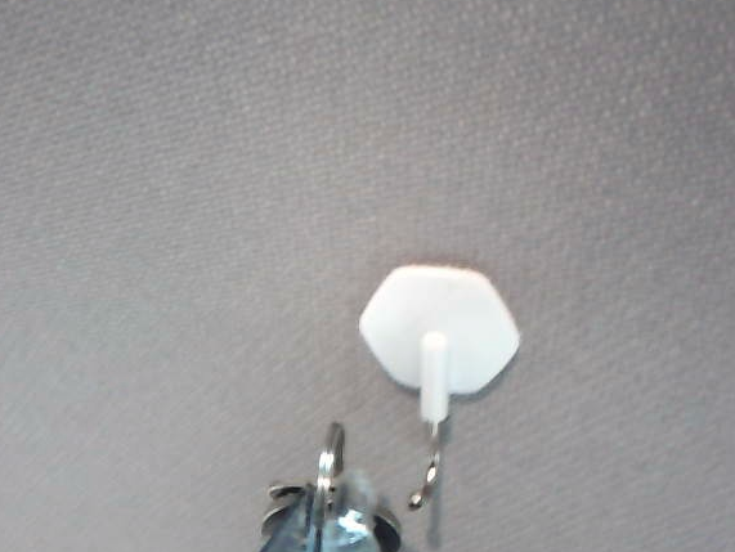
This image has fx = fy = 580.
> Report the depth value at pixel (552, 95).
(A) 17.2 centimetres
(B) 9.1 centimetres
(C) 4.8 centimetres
(B)
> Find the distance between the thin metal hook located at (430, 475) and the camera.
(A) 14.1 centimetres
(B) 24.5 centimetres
(A)
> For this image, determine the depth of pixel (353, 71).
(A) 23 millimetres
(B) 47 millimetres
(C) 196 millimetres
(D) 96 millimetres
(D)
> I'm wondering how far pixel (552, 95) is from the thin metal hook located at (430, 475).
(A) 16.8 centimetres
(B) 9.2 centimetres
(B)
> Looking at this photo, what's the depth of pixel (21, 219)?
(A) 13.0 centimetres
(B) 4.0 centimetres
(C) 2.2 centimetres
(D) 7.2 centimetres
(A)
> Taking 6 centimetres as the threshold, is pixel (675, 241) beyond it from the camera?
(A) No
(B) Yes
(B)
